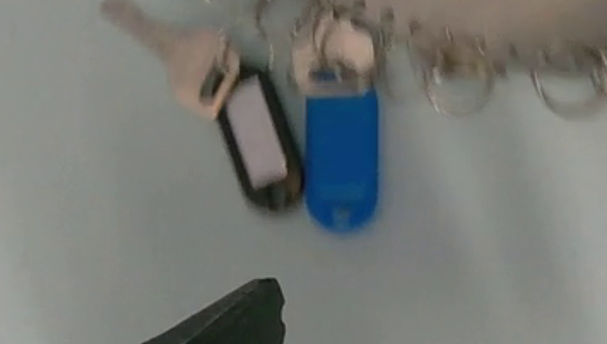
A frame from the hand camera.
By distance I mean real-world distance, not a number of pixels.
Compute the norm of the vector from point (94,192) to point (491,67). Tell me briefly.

roughly 5.3 inches

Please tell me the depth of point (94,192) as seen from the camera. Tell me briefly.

Approximately 10.1 inches.

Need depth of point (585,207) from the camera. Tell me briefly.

Depth: 8.2 inches.

